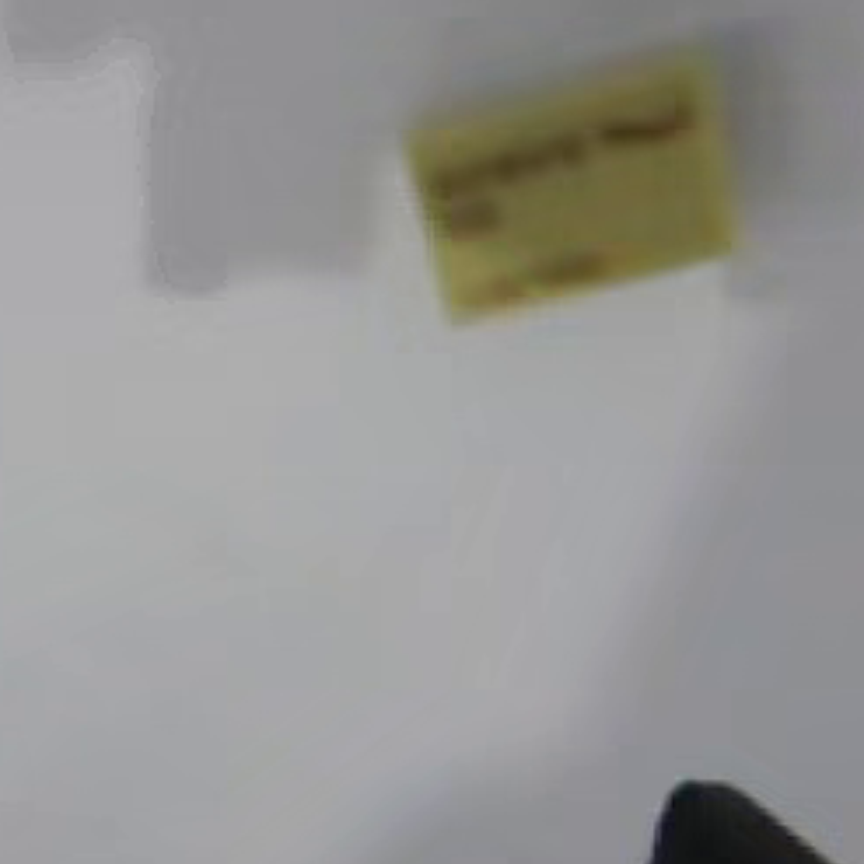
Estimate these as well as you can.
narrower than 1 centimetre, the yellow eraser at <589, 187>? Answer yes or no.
No.
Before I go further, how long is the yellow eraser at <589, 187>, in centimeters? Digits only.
3
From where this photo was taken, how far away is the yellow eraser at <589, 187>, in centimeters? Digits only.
18
